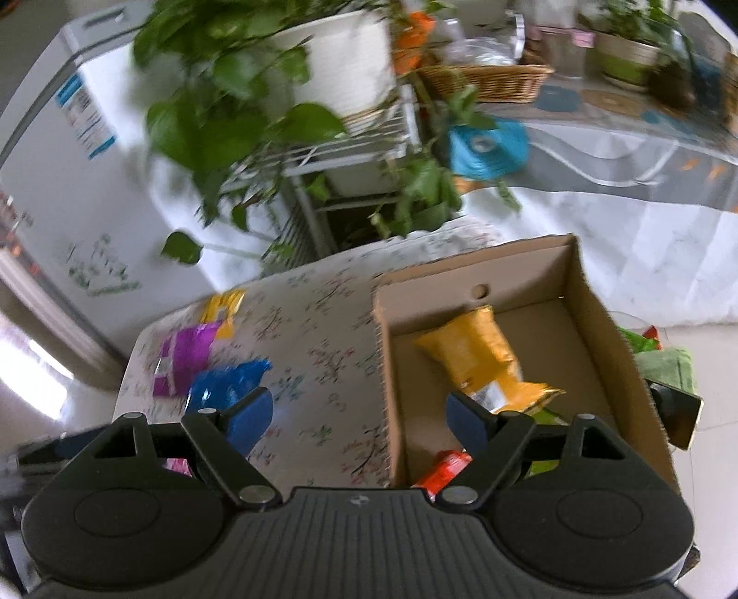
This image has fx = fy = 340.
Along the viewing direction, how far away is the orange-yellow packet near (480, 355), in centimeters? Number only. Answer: 25
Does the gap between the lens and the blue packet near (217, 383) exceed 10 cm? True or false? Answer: true
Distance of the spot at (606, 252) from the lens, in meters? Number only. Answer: 0.43
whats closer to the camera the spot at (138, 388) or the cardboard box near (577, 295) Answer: cardboard box near (577, 295)
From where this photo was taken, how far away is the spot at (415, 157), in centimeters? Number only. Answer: 33
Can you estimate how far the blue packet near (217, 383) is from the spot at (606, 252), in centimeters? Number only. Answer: 57
